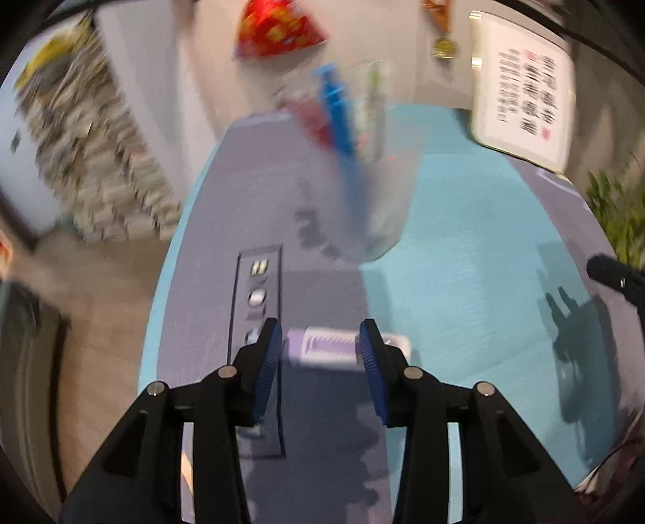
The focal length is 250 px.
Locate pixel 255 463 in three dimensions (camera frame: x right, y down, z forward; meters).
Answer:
(-0.041, 0.119, 0.107)

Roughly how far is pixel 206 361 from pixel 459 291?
0.618ft

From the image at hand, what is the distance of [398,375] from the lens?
0.08 metres

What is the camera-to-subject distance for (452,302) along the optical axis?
0.16 metres

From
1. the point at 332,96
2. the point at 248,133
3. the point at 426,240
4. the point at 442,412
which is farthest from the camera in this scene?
the point at 248,133

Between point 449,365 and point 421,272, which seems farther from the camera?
point 421,272

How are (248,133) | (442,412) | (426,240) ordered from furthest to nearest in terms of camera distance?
(248,133) > (426,240) > (442,412)

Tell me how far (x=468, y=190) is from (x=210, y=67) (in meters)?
0.62

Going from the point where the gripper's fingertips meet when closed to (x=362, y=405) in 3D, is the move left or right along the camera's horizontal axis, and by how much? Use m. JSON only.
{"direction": "right", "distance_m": 0.023}

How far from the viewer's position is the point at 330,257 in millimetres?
189

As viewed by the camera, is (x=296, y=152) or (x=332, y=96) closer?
(x=332, y=96)

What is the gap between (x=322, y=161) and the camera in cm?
12.1

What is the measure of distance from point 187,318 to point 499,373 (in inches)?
9.06

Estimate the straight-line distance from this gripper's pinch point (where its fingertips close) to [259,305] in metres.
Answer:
0.06

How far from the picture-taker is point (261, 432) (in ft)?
0.39

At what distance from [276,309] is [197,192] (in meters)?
0.18

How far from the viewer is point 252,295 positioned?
17.5 centimetres

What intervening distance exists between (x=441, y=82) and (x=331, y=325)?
0.66 m

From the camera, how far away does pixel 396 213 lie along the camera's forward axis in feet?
0.49

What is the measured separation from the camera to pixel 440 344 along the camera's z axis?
5.66 inches

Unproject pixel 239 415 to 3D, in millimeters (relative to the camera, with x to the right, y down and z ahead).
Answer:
(-25, 45, 60)

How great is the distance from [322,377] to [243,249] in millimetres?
121

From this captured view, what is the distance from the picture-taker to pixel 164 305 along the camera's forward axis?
17.3 centimetres

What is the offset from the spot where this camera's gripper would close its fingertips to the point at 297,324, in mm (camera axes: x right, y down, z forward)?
(-17, 6, 30)

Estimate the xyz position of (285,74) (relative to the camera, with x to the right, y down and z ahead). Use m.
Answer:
(-0.092, -0.452, 0.461)

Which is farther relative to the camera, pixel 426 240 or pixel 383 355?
pixel 426 240

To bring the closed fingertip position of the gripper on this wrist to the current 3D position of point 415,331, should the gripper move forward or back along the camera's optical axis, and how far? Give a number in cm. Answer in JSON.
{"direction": "forward", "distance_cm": 2.0}
